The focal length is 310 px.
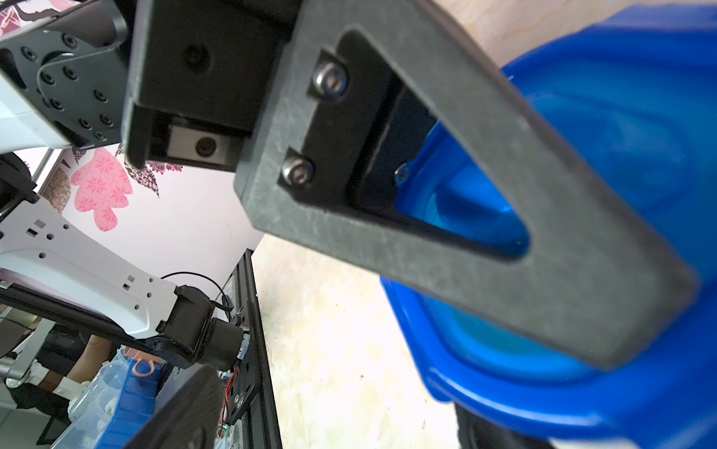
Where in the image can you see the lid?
(665, 132)

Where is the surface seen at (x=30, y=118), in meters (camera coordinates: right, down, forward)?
(-0.188, -0.056, 0.157)

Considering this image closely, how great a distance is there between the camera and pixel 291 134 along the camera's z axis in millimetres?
75

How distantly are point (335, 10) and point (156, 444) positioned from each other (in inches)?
3.68

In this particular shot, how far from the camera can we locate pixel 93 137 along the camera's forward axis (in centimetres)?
16.1

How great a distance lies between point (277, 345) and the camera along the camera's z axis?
17.41 inches

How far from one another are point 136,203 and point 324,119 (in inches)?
30.18

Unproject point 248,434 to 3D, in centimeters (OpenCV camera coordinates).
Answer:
(-14.0, 24.4, 39.1)

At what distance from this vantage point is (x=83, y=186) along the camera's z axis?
1.992 feet

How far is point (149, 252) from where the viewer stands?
2.282 ft

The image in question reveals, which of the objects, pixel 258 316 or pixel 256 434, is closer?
pixel 256 434

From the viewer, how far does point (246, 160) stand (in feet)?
0.29

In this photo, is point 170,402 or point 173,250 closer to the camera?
point 170,402

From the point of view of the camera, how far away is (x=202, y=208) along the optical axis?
2.346 feet

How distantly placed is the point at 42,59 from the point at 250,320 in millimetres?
460

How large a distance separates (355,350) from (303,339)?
10.5cm

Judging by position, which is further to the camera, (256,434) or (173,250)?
(173,250)

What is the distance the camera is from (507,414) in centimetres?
6.6
